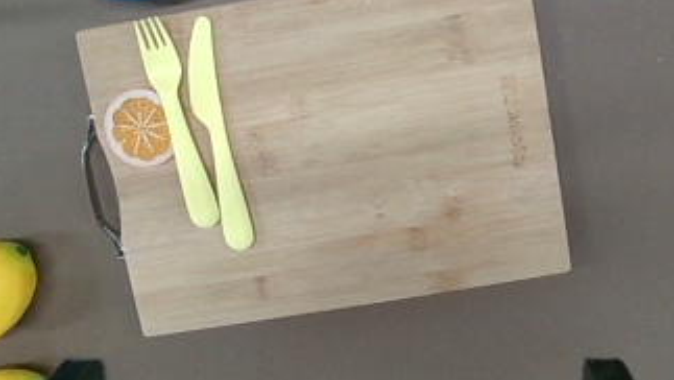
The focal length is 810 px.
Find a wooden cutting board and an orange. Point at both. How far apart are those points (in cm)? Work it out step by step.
Wooden cutting board: at (387, 99), depth ~ 58.7 cm
Orange: at (136, 136), depth ~ 58.9 cm
Offset in the image plane ~ 18.5 cm
Depth offset = 58.9 - 58.7 = 0.2 cm
Total distance = sqrt(offset in the image plane**2 + depth offset**2) = sqrt(18.5**2 + 0.2**2) = 18.5 cm
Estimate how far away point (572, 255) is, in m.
0.614
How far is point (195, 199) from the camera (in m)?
0.592
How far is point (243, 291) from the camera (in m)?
0.607
